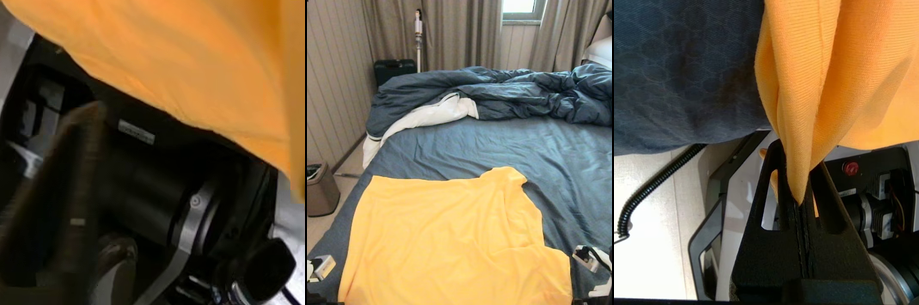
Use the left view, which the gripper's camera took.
From the camera's viewpoint, the farther of the point at x=93, y=27 and the point at x=163, y=281 is the point at x=163, y=281.
The camera sees the point at x=200, y=195 at a depth of 0.57 m.
Along the camera's viewing axis, the point at x=117, y=58 is 0.19 m out.
The range from the camera to the point at x=262, y=54 is 0.13 m.
The estimated depth of the point at x=97, y=32 from the camera is 0.17 m.
The camera sees the point at x=15, y=55 at a depth of 0.59 m.
